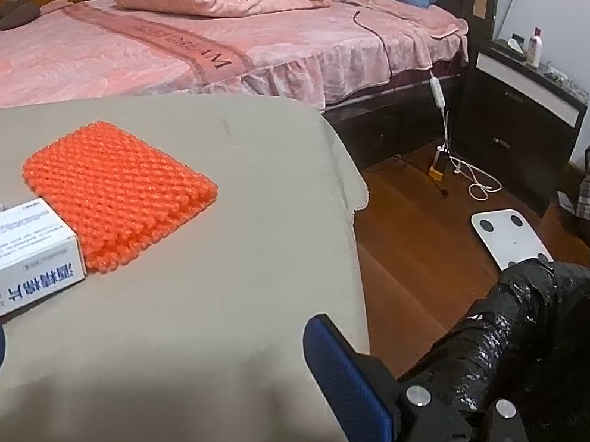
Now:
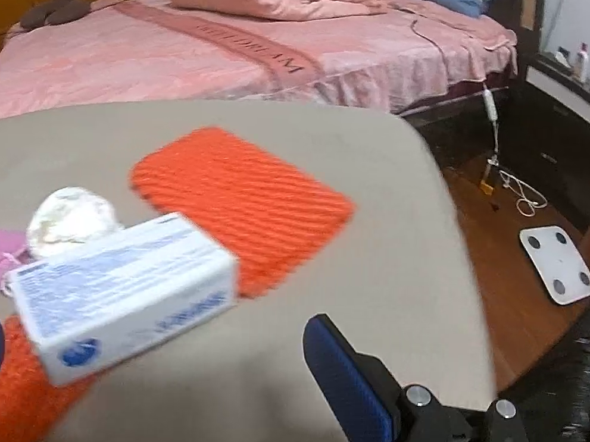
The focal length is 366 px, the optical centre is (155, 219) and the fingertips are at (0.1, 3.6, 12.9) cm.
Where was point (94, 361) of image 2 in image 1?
out of view
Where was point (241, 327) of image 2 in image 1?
[90, 298]
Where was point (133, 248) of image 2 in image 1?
out of view
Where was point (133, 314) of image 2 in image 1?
out of view
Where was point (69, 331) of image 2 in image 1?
out of view
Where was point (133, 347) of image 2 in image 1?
out of view
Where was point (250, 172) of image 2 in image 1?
[121, 160]
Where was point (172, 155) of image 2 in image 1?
[58, 149]
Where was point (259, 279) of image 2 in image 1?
[107, 255]
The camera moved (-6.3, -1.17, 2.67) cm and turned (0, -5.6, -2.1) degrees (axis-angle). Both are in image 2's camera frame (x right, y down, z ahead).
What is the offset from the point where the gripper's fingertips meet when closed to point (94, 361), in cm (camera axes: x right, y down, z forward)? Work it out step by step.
In image 1: out of view, so can't triangulate
Depth by eye ≈ 15.2 cm
Right of the camera ≈ -2.7 cm
Down from the camera ≈ 6.3 cm
From the fingertips = (right, down, depth) - fingertips = (-2.7, 6.3, 15.2) - (0.1, 3.6, 12.9) = (-2.8, 2.7, 2.3) cm
Between the fingers? no
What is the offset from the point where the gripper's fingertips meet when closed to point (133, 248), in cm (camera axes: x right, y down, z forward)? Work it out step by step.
In image 1: out of view, so can't triangulate
Depth by eye ≈ 18.1 cm
Right of the camera = (x - centre x) * depth / focal length = (133 - 155) * 18.1 / 366 = -1.1 cm
Down from the camera = (y - centre y) * depth / focal length = (248 - 219) * 18.1 / 366 = 1.4 cm
From the fingertips = (right, down, depth) - fingertips = (-1.1, 1.4, 18.1) - (0.1, 3.6, 12.9) = (-1.2, -2.2, 5.2) cm
Between the fingers? no
